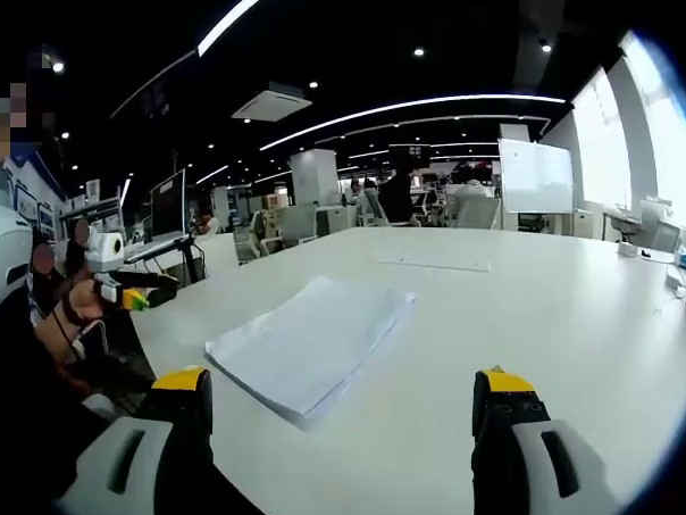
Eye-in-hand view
Depth to the spot at (276, 464), please. Round it. Spell it out. Answer: Thirteen centimetres
Need depth of the spot at (291, 287) from the camera. Round it. Spell it out. Answer: Fifty-four centimetres
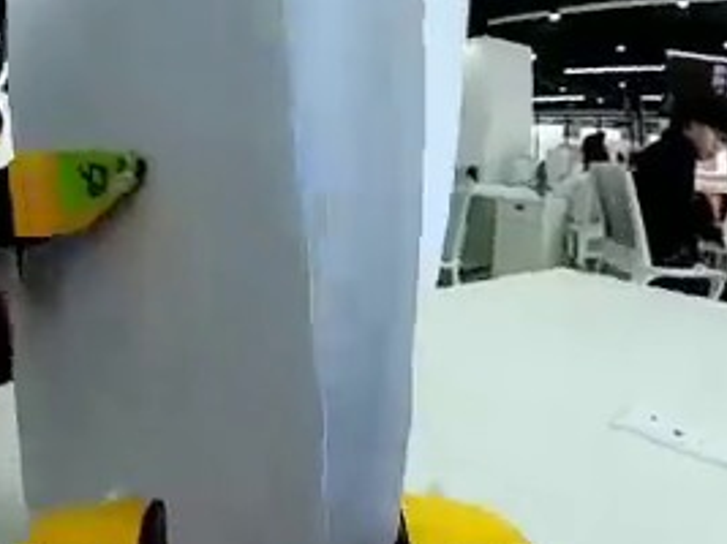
Depth to the spot at (567, 409), please. Round it. Spell it out. Answer: Forty-one centimetres
Need depth of the spot at (442, 382) from the camera. Round it. Spell it out. Answer: Forty-nine centimetres
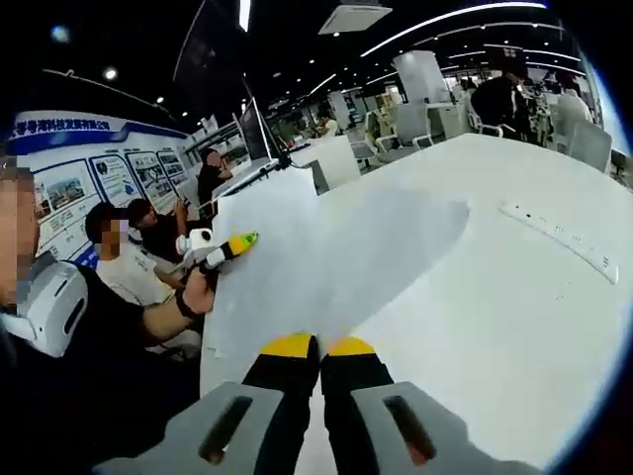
Depth to the spot at (365, 274), please. Round it. Spell it out. Answer: Twenty-nine centimetres
Need depth of the spot at (363, 250) from the camera. Round it. Spell it out. Answer: Thirty-four centimetres
